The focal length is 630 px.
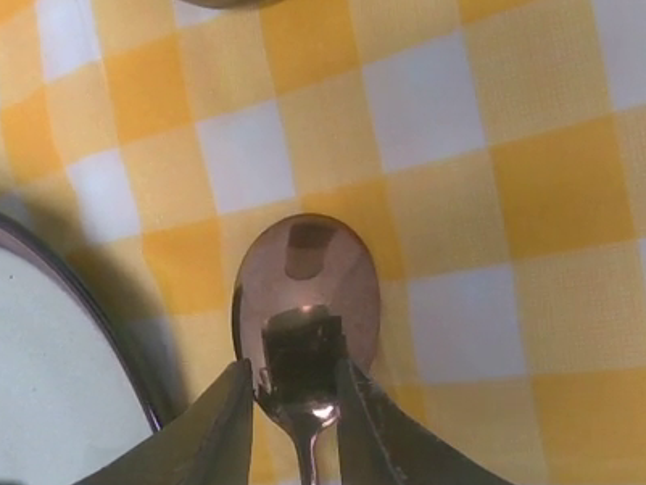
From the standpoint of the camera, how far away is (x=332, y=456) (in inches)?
6.43

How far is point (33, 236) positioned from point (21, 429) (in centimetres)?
7.6

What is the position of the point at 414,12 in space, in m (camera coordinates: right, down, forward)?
(0.020, -0.051, 0.146)

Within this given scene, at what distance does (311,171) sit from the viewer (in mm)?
160

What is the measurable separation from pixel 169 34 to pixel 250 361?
0.092m

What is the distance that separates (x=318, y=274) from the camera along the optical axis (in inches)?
5.75

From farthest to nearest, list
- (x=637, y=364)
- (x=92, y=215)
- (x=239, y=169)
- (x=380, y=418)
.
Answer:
(x=92, y=215) > (x=239, y=169) > (x=637, y=364) > (x=380, y=418)

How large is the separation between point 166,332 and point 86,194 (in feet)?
0.165

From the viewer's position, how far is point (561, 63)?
13.3cm

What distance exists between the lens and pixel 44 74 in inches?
7.73

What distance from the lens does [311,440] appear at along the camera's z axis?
154mm

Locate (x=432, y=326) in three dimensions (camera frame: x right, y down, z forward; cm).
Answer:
(2.6, 2.0, 14.9)

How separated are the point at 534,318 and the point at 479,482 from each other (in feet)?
0.226

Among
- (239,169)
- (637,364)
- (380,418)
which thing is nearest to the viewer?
(380,418)

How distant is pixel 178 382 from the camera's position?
0.183m

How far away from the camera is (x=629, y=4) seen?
0.418ft

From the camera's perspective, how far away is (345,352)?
0.146m

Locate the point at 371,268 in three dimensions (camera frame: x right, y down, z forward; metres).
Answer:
(0.012, 0.006, 0.153)

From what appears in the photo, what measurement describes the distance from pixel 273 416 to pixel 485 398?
0.166 feet

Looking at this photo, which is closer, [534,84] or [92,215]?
[534,84]

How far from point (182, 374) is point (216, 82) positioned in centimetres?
8.3

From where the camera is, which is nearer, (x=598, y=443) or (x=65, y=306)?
(x=598, y=443)

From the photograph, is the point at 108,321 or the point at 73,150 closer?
the point at 108,321
